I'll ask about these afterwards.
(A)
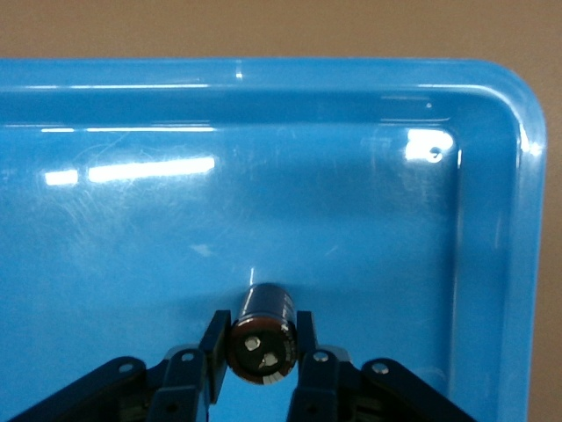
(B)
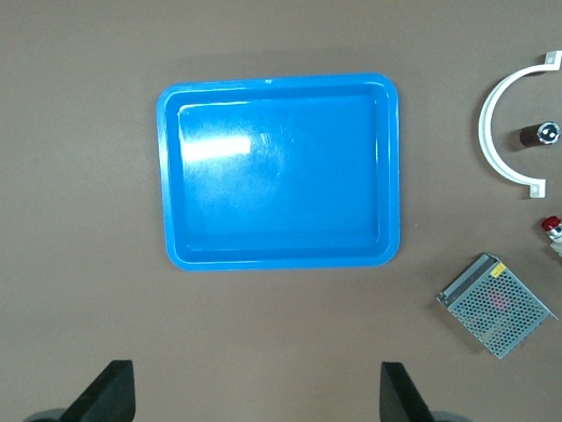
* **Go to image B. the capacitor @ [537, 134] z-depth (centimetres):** 55.0
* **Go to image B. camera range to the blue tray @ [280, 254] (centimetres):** 61.5
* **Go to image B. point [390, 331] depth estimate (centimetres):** 62.7
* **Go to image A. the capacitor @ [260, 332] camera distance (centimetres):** 13.9
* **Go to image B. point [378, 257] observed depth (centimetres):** 59.2
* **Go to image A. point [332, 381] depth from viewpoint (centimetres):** 10.5
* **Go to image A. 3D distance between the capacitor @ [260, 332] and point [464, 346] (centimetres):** 12.3
